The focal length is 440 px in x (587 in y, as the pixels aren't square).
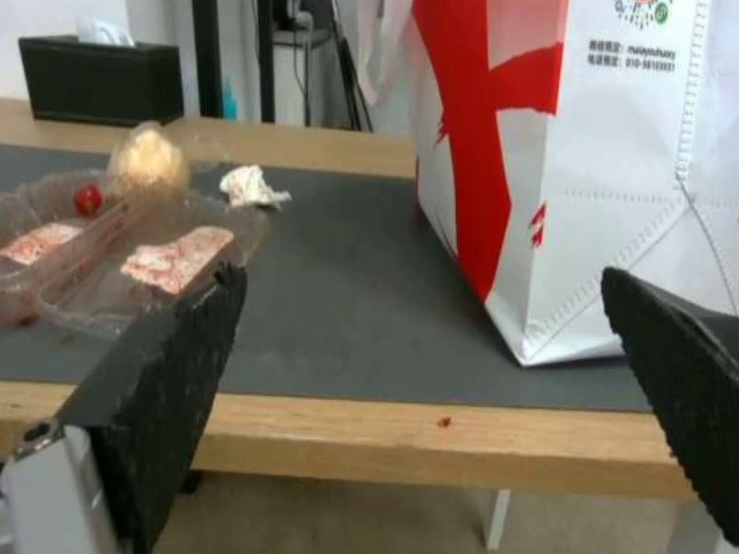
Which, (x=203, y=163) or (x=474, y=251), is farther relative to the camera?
(x=203, y=163)

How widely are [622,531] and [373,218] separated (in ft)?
3.625

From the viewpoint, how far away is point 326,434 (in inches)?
10.56

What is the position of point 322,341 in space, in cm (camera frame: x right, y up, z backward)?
(-3.5, -3.7, -33.3)

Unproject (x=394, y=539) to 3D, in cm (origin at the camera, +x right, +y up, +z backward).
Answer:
(6.6, -51.8, -113.2)

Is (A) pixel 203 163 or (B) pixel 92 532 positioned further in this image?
(A) pixel 203 163

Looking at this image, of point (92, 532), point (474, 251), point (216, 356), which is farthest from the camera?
point (474, 251)

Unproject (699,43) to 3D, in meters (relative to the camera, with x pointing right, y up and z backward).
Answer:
(0.200, 0.107, -0.252)

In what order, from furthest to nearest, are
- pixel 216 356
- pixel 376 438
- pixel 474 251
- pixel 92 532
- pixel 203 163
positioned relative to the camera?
pixel 203 163, pixel 474 251, pixel 376 438, pixel 216 356, pixel 92 532

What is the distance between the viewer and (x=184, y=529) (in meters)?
1.123

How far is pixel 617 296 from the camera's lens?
0.377 ft

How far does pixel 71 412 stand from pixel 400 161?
66.7cm

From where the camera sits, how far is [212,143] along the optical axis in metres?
0.710

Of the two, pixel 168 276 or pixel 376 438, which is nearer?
pixel 376 438

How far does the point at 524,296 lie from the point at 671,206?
0.345 ft

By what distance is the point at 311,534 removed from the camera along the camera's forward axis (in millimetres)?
1130

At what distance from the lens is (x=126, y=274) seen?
0.373 metres

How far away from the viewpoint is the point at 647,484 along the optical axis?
0.263 m

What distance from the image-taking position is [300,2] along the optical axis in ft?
7.884

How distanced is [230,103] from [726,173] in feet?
3.510

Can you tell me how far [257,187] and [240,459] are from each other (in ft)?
1.010

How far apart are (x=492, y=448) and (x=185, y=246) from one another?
0.985 ft

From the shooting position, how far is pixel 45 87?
29.09 inches
